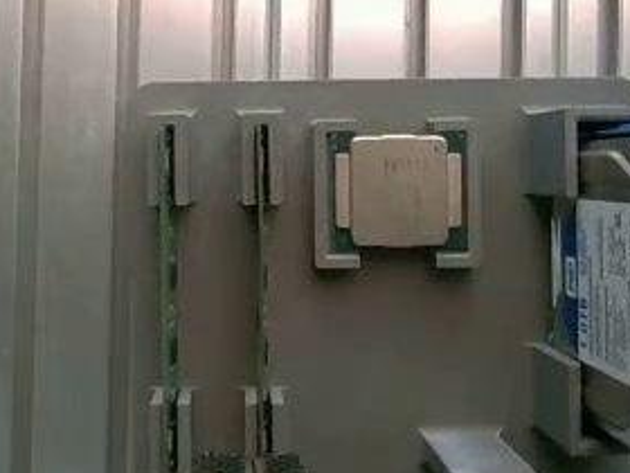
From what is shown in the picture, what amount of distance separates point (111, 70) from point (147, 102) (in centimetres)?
2.1

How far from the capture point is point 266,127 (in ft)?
1.109

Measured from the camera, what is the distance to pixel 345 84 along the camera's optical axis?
36.1 centimetres

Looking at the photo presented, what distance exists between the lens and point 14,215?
358 mm

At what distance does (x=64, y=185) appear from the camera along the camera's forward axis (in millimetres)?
358

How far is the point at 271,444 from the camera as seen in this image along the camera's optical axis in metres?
0.350

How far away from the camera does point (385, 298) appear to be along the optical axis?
0.367 meters

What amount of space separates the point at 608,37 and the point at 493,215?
3.59 inches

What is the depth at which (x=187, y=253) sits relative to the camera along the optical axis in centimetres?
35.9

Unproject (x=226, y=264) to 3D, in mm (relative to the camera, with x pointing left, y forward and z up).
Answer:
(36, 360, -11)

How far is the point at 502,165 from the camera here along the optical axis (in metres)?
0.369

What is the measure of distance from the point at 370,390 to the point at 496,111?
0.407 feet

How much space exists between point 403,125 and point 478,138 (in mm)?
30

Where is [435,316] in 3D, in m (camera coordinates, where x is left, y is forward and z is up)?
(-0.048, 0.370, -0.031)

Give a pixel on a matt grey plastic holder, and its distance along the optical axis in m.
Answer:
(390, 388), 0.371 m
